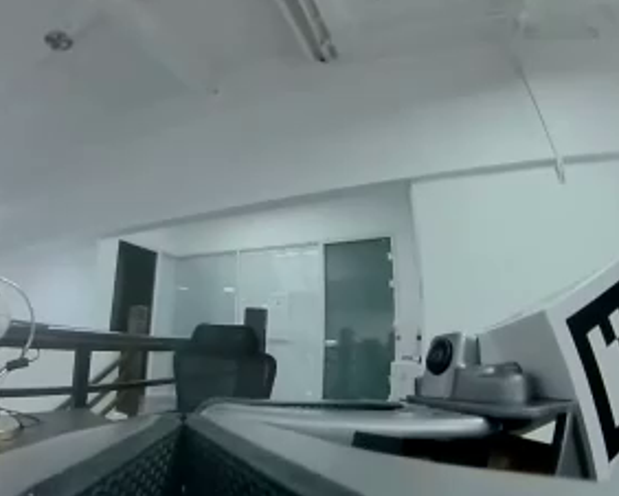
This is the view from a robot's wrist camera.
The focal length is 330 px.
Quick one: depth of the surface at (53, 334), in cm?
88.8 centimetres

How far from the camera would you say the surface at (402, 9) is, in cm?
255.8 centimetres

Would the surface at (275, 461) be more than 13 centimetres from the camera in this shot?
No

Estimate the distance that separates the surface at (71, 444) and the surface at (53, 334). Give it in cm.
117.9 centimetres

